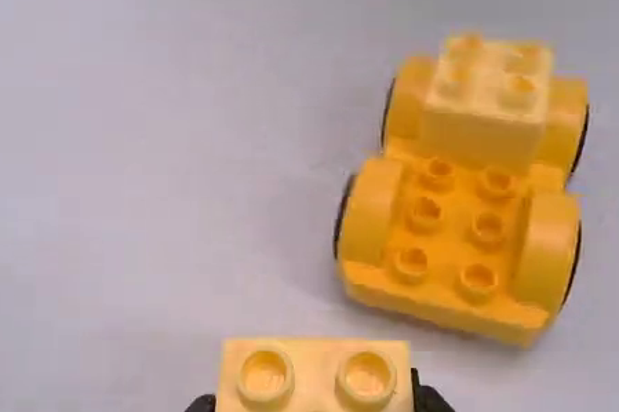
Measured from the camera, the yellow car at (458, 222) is 14.4 cm away.
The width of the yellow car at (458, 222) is 5.4 cm.
